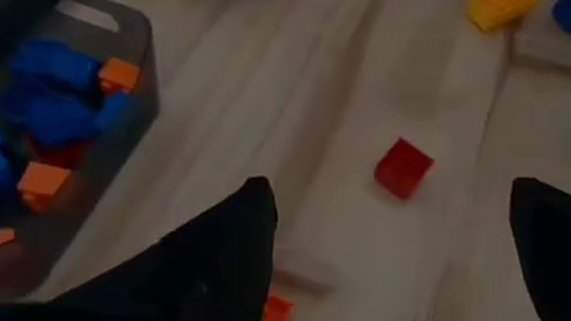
Are my finger tips less than 20 cm off from the small wooden block near 501,3? -> no
